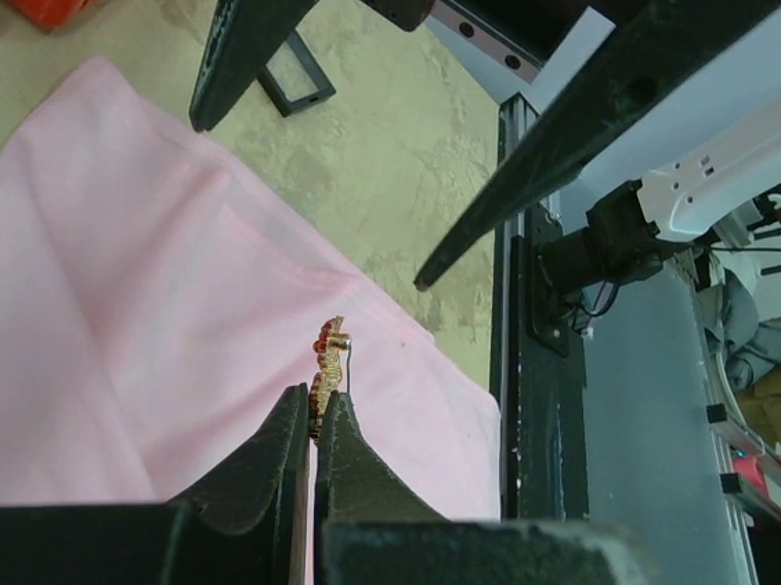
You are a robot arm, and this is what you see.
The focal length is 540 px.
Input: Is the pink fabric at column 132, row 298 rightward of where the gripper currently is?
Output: No.
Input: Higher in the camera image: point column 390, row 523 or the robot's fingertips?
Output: The robot's fingertips.
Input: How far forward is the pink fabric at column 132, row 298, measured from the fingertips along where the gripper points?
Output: 115mm.
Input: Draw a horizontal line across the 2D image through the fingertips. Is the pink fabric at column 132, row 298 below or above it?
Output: Above.
